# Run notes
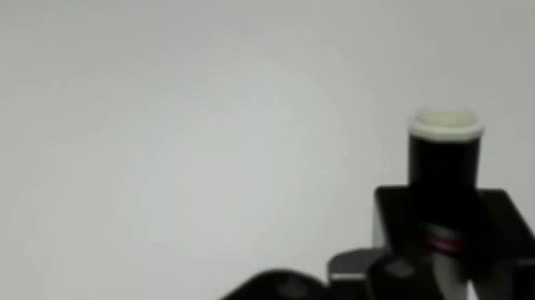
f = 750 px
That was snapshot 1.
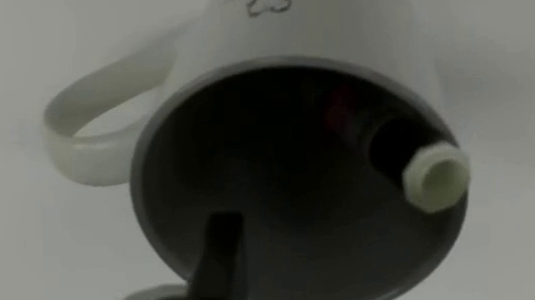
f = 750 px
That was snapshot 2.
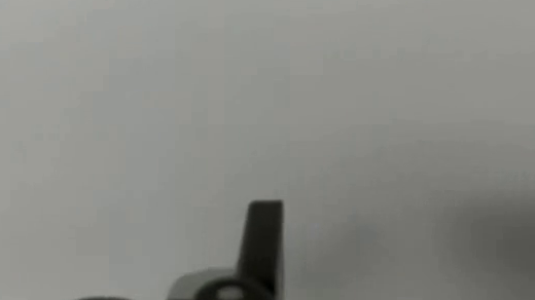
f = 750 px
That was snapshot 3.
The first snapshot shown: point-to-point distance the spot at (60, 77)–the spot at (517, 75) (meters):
0.37
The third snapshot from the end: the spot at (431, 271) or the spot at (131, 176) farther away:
spot at (131, 176)
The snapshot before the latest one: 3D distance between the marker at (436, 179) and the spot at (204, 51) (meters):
0.06
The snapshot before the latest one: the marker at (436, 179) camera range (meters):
0.17
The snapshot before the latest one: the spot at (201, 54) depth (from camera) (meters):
0.18
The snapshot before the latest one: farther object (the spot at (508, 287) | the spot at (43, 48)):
spot at (508, 287)
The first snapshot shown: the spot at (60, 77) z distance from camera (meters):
0.53
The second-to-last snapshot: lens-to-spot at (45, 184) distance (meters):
0.36
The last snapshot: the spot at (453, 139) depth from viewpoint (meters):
0.23
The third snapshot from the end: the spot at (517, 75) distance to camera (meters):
0.63
